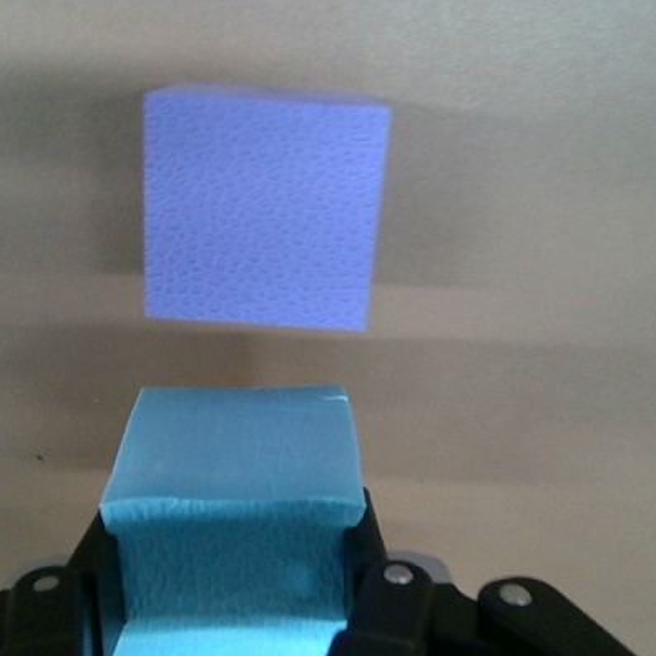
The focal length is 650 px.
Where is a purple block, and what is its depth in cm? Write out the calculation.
Position in the image: (268, 206)
Edge pixels: (143, 198), (379, 216)
Size in the image = √((379 − 143)² + (216 − 198)²) = 237 px
True size ≈ 6.0 cm
Depth = focal length × true size / size in the image = 650 × 6.0 / 237 = 16.5 cm
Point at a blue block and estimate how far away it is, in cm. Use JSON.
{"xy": [233, 520], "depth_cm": 13.5}
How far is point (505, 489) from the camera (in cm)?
26.2
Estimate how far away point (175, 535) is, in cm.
13.4
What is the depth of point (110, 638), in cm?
12.9
